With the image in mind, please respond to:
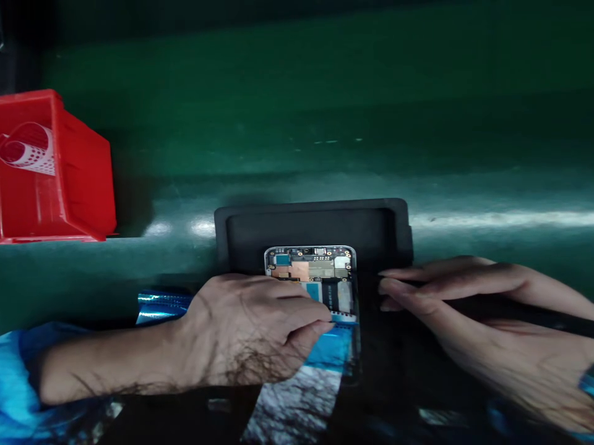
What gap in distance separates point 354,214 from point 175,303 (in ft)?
0.629

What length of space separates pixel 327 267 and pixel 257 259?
2.35 inches

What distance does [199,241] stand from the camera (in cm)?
17.5

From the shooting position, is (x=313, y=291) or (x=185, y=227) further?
(x=313, y=291)

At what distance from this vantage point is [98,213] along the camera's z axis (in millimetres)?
117

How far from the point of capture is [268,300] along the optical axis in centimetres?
12.5

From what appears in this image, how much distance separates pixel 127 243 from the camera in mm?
152

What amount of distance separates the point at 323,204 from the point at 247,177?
0.076m

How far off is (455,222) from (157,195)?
0.912 ft

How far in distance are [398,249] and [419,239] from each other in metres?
0.041

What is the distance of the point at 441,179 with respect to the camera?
0.237 m

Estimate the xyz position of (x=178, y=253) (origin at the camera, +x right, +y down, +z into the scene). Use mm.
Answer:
(-113, 43, 168)

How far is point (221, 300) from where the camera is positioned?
0.387ft

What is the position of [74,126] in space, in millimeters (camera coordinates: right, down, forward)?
(-160, -100, 97)

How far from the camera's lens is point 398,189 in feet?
0.745

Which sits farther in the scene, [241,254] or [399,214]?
[399,214]

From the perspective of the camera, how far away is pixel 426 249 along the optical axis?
23.5 cm

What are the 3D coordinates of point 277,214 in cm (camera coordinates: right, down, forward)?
(-1.8, -1.0, 18.4)

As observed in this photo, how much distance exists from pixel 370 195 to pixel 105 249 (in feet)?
0.887

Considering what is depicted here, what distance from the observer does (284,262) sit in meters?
0.185
